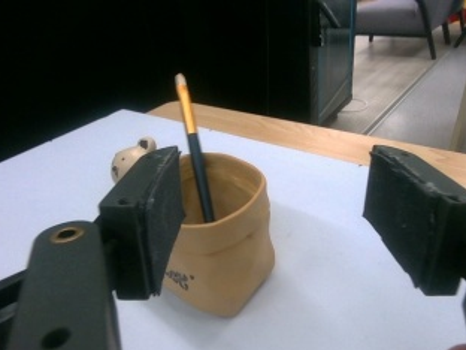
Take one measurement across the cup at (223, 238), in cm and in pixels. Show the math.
Real size ≈ 9.4 cm
Endpoints: (213, 313), (235, 157)
Size in the image = √((235 − 213)² + (313 − 157)²) = 158 px
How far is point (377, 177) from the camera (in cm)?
10.1
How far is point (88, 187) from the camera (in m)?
0.342
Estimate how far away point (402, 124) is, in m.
1.871
